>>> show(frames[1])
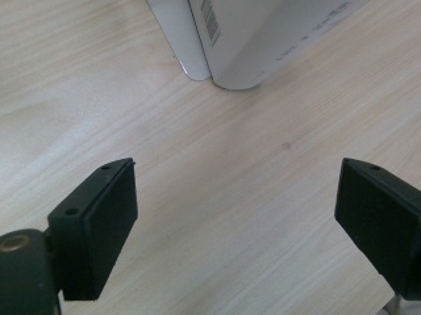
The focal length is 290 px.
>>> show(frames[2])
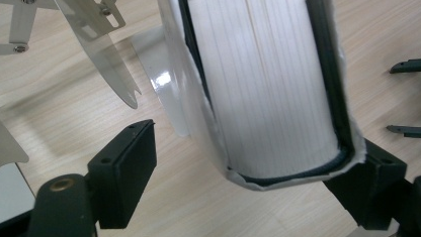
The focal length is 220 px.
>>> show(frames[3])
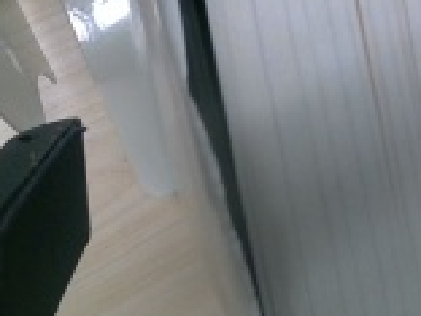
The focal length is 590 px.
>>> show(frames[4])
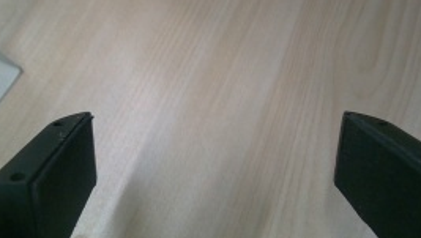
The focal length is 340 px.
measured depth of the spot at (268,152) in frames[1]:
206 millimetres
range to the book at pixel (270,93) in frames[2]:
63 millimetres
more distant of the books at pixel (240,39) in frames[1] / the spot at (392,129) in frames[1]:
The spot at (392,129) in frames[1]
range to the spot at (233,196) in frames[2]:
269 millimetres
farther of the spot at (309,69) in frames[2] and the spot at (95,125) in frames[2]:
The spot at (95,125) in frames[2]
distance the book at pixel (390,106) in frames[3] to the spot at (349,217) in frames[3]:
14 millimetres
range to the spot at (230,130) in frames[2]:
62 millimetres
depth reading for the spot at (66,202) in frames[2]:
54 millimetres
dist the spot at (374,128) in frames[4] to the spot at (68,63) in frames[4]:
120 millimetres
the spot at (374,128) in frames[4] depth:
84 millimetres
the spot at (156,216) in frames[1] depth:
184 millimetres
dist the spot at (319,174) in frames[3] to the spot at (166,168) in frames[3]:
203 millimetres
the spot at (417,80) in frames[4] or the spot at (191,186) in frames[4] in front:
The spot at (191,186) in frames[4]
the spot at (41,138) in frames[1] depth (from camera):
169 millimetres
